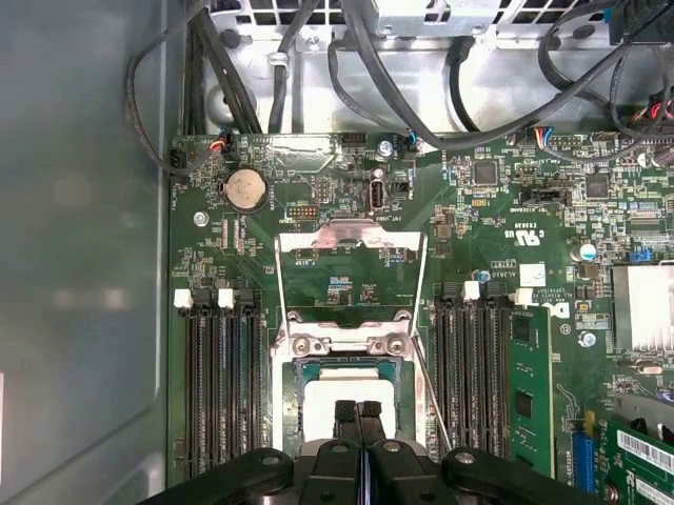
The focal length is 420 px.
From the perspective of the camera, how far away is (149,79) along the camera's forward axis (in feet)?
0.644

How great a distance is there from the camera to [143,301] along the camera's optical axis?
0.190 m

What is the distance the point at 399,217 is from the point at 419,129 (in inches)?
1.80

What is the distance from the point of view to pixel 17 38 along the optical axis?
0.113 metres

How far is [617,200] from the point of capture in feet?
0.704

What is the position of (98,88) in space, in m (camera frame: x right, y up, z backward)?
(-0.088, 0.063, -0.155)

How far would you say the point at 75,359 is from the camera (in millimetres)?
139

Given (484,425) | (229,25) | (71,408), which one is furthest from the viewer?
(229,25)

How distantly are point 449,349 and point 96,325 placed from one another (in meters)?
0.156

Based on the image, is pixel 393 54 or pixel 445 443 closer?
pixel 445 443

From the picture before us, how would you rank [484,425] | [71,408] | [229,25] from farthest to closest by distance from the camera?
1. [229,25]
2. [484,425]
3. [71,408]

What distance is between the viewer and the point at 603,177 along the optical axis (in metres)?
0.215

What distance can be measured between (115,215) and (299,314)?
94 mm

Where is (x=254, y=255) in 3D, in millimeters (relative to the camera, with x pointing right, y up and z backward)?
(-41, 1, -212)

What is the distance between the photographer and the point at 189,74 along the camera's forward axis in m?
0.232

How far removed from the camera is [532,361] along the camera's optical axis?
0.185 meters

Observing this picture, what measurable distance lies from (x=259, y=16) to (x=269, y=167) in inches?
3.19

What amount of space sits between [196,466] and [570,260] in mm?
214

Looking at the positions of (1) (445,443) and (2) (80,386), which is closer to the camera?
(2) (80,386)

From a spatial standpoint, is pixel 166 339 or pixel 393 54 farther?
pixel 393 54

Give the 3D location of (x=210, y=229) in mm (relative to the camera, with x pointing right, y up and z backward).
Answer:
(-63, 14, -213)

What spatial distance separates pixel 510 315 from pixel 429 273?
1.70 inches

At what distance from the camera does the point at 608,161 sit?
20.5 centimetres
